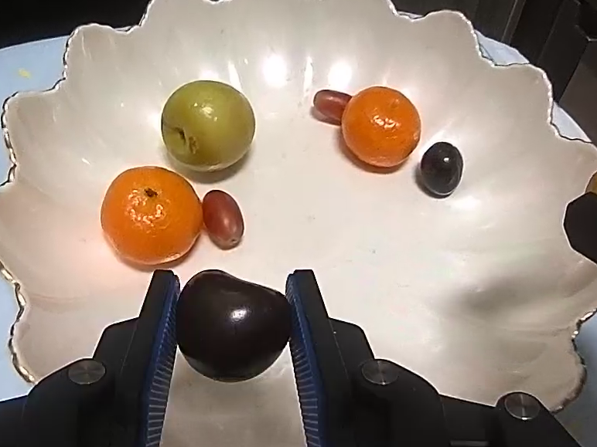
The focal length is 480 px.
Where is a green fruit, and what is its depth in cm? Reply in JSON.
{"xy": [208, 125], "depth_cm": 22.9}
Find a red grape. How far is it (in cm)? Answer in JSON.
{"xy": [222, 219], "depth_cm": 22.0}
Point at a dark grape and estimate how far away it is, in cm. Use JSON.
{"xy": [439, 169], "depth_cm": 23.5}
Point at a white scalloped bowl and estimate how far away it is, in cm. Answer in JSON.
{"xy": [508, 116], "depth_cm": 23.4}
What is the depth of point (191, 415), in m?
0.154
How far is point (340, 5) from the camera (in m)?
0.284
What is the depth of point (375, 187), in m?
0.251
